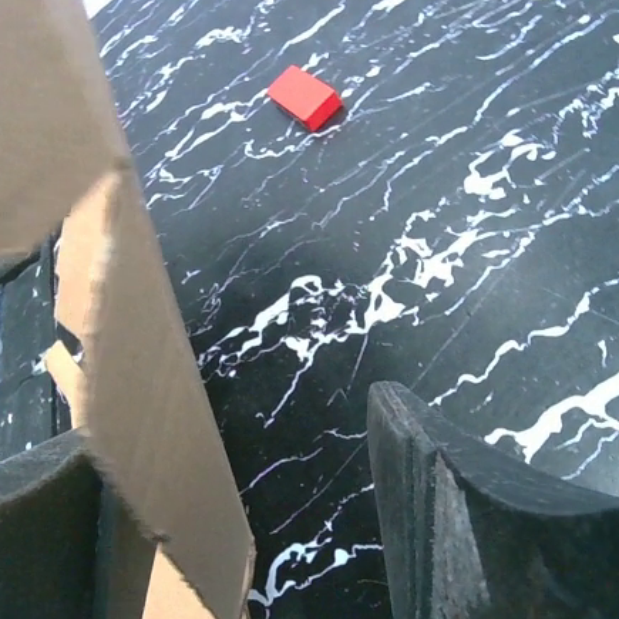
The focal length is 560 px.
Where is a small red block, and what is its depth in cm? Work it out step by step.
Location: (313, 101)
Edges: (291, 113), (318, 80)
Apparent size = sqrt((318 - 291)**2 + (113 - 80)**2) = 43 px
Real size ~ 2.9 cm
Depth = focal length * real size / apparent size = 560 * 2.9 / 43 = 37.8 cm
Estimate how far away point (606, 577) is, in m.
0.048
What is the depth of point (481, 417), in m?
0.243
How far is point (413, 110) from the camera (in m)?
0.341
